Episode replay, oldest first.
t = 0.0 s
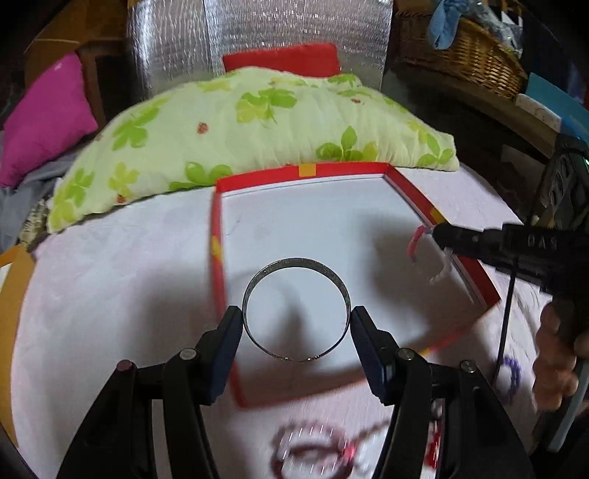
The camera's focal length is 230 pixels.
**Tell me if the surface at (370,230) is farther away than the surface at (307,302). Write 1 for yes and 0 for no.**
1

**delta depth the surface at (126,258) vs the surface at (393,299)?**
1.2in

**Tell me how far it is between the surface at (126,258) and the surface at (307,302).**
8.9in

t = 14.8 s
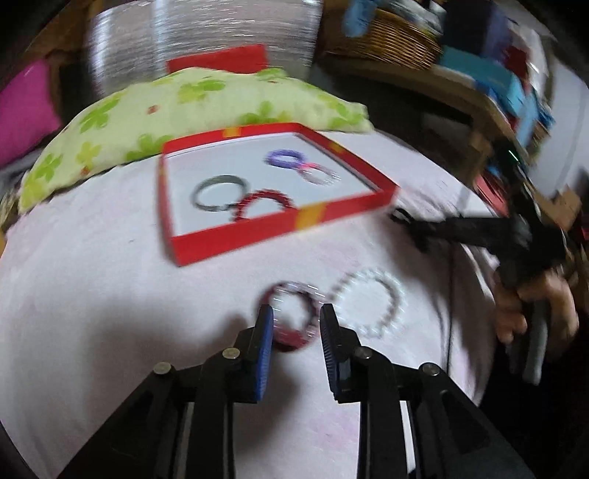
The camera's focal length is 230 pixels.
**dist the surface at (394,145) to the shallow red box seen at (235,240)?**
21.1in

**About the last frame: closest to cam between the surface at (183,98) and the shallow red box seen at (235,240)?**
the shallow red box seen at (235,240)

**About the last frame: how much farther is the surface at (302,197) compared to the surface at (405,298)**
3.1in

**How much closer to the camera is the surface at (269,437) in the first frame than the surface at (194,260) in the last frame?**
2.2in

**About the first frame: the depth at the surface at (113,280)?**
7.9in

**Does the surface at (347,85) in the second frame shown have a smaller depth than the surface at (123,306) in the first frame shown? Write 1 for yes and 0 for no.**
0

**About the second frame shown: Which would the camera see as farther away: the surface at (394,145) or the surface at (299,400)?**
the surface at (394,145)

